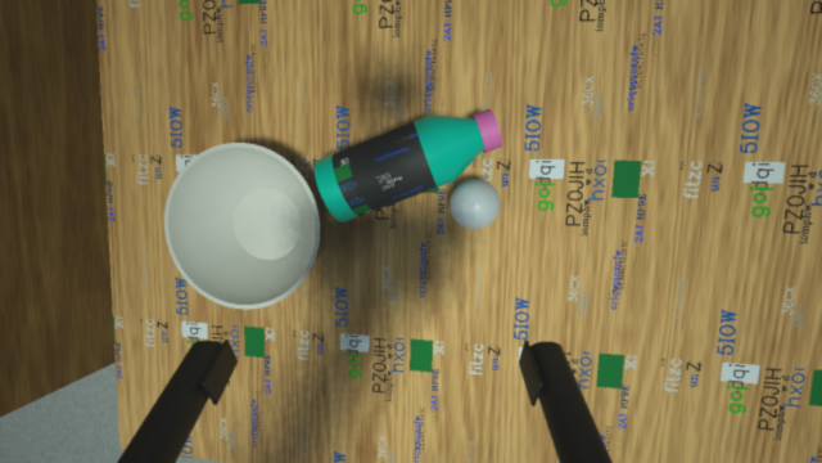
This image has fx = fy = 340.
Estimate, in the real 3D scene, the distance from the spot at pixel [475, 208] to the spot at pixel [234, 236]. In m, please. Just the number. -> 0.221
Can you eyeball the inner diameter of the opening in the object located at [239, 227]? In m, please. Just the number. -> 0.126
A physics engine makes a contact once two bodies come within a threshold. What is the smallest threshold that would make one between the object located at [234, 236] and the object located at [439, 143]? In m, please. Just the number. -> 0.009
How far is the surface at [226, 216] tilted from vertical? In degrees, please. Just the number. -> 45
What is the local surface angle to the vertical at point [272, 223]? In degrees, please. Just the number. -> 90
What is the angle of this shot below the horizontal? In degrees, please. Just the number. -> 81
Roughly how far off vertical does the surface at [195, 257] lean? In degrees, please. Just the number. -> 34
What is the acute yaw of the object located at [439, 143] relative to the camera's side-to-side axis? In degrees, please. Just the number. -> 20
